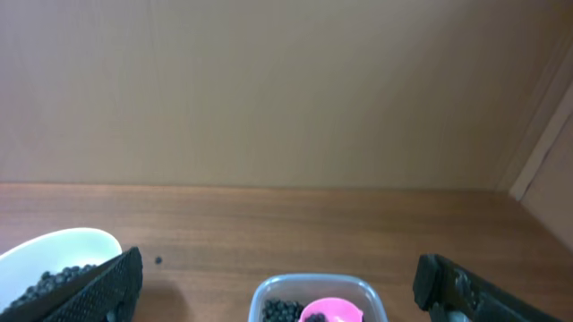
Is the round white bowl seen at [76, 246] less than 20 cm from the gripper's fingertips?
No.
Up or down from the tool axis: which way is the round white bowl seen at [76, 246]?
down
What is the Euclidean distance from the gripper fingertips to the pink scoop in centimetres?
33.3
